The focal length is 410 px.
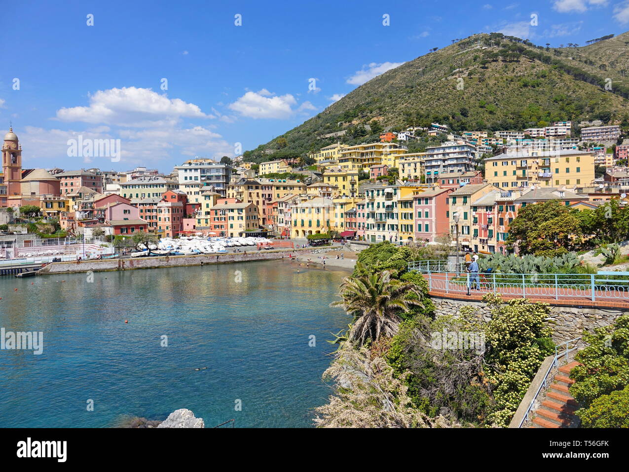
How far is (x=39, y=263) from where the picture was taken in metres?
63.9

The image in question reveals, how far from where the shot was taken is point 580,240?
28.9 metres

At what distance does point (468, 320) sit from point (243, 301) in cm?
2856

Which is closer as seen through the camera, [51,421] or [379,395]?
[379,395]

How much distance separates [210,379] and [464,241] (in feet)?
124

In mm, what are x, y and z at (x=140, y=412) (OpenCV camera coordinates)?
(-7917, 7999, 18419)

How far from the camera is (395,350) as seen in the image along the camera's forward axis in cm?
1554

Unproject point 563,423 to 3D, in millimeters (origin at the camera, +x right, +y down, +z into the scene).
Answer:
(5717, 4308, 9336)

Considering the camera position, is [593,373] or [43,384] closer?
[593,373]

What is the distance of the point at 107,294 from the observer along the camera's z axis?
45465 mm

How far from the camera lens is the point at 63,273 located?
201 feet

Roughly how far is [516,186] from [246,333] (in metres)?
54.7

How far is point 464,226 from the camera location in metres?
50.6

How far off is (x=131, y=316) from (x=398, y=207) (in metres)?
43.1

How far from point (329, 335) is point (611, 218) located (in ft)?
68.7

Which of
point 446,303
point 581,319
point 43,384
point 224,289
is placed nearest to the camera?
point 581,319

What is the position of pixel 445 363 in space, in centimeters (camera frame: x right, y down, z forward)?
(437, 423, 1353)

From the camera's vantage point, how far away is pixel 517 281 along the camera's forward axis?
51.7 ft

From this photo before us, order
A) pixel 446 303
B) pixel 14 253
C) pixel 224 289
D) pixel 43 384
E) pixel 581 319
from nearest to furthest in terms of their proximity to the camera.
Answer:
pixel 581 319
pixel 446 303
pixel 43 384
pixel 224 289
pixel 14 253

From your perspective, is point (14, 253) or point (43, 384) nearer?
point (43, 384)

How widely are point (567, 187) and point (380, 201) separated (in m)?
27.4

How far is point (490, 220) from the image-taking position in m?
46.0
